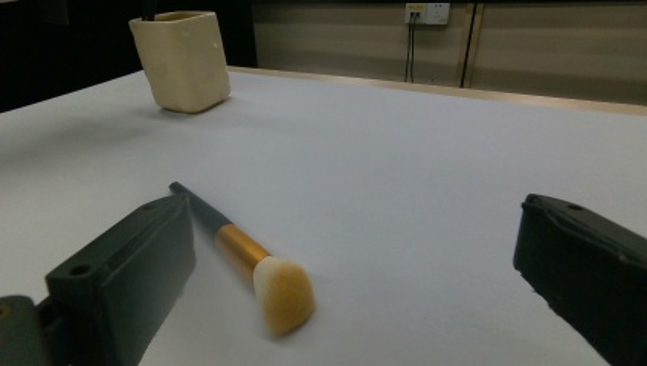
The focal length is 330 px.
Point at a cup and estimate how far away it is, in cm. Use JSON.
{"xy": [179, 41], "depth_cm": 36.6}
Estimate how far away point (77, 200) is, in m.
0.270
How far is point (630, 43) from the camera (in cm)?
110.8
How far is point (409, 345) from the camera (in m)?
0.153
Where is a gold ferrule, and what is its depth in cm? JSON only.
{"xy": [246, 252], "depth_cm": 18.3}
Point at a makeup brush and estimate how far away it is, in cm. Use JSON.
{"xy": [276, 276], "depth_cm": 15.7}
